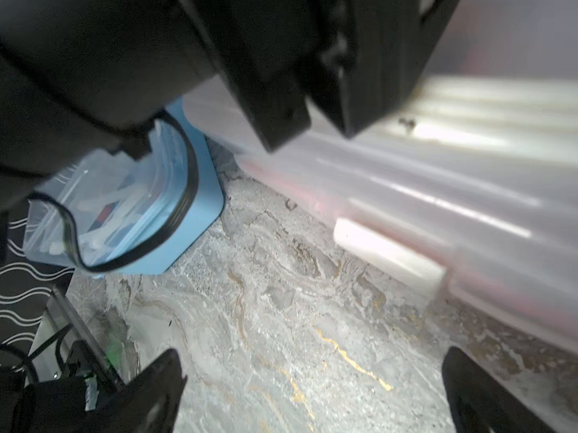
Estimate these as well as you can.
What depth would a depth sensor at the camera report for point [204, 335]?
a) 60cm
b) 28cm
b)

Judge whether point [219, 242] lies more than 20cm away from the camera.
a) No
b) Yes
b)

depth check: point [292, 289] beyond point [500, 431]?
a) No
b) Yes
b)

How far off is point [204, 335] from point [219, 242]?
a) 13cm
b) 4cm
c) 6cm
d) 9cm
d)

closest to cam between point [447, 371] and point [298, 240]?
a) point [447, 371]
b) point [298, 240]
a)

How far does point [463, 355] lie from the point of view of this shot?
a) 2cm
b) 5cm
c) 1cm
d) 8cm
d)

